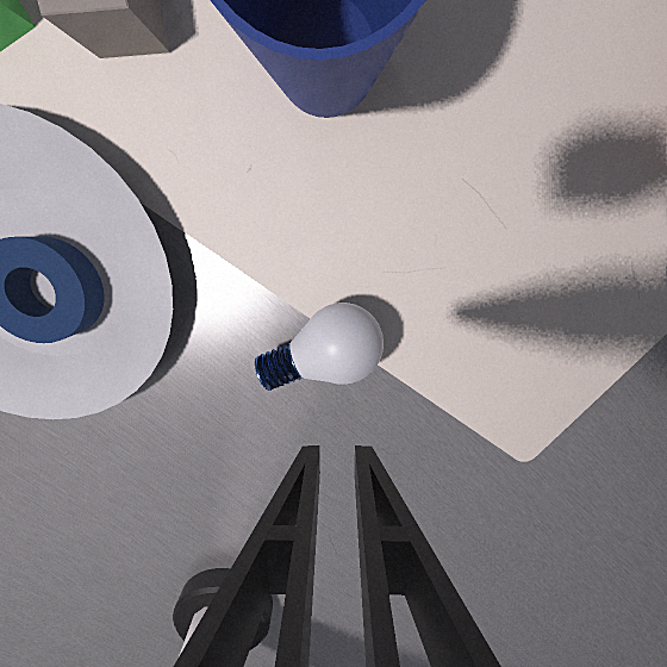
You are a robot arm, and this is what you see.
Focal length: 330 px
### Give me the side offset to the plate at pixel <120, 253>, measured from the fingertips. Use centimeters.
Left by 14.3 cm

### can u tell if the roll of tape at pixel <67, 282> is left or right of gripper
Left

### If the hand keeps moving straight where it points, how far until the fingertips are level with the bulb at pixel <326, 349>, in centimeters?
10.5 cm

### lateral delta fingertips to the bulb at pixel <326, 349>
Use centimeters.
Left by 0.6 cm

### Q: fingertip offset to the point at <513, 62> in gripper frame, in centimeters?
Right by 10.3 cm / up by 15.0 cm / forward by 16.0 cm

### in gripper-cam coordinates, is the plate at pixel <120, 253> an up move or a down move?
Up

### In the wrist camera image, what side-to-side and up-down translation aligns the tool tip with the point at <578, 244>, in centimeters?
Right by 16.3 cm / up by 4.7 cm

### From the fingertips, how far forward (along the gripper axis) is the point at <578, 244>, in centimeters?
15.8 cm

